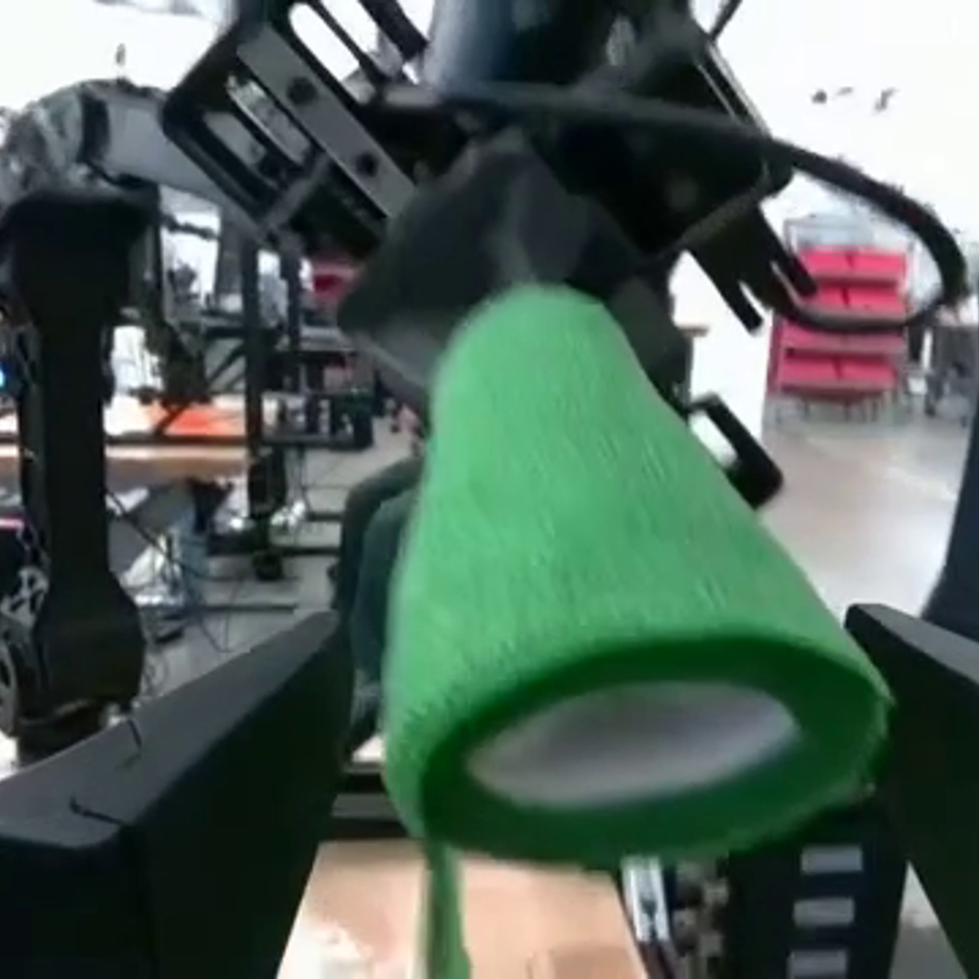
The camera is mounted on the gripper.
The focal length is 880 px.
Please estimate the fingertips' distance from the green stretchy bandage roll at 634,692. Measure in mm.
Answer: 36mm
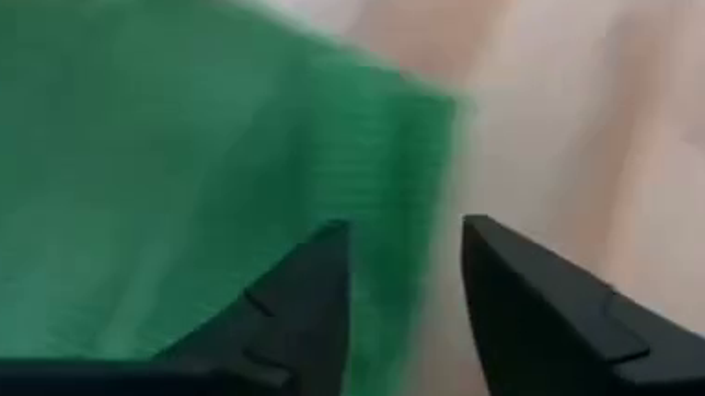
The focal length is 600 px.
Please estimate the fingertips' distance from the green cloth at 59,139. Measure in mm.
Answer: 70mm
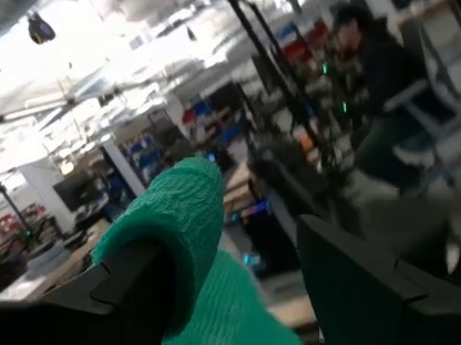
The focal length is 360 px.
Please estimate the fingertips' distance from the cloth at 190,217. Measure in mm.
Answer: 26mm
